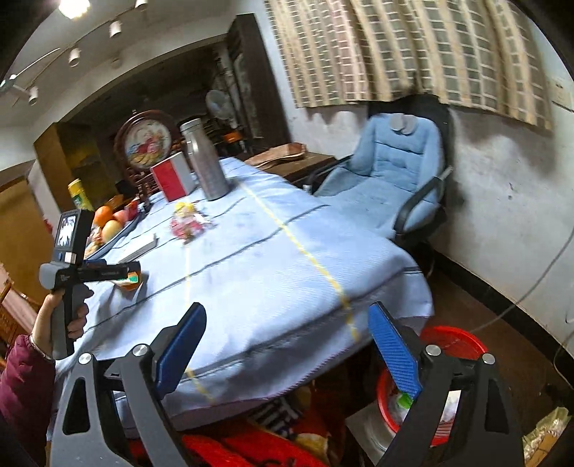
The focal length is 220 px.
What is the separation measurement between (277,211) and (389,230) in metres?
0.475

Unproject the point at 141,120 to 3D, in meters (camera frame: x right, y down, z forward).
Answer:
(-0.541, -0.456, 0.585)

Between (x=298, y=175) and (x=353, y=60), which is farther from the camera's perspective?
(x=298, y=175)

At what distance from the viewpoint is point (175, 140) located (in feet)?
2.266

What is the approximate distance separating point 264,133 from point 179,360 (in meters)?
2.026

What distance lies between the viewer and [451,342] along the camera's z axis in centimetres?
29.0

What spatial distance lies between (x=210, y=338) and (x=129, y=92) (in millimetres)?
4502

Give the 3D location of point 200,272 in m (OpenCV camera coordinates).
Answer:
(-0.122, 0.039, 0.290)

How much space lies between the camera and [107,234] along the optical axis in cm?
52.5

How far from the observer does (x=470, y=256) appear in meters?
0.774

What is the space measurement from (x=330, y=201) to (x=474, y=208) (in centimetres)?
65.1

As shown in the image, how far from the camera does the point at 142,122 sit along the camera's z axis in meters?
0.590

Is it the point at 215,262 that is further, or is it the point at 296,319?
the point at 215,262

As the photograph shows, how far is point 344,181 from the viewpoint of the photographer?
1016mm

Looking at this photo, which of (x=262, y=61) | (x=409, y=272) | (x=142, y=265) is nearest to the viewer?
(x=409, y=272)

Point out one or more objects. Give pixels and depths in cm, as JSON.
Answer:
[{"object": "red basket", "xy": [456, 345], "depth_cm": 28.4}, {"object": "blue padded chair", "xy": [391, 172], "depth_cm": 88.4}]

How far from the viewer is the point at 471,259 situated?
2.533 feet

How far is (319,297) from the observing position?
197 mm
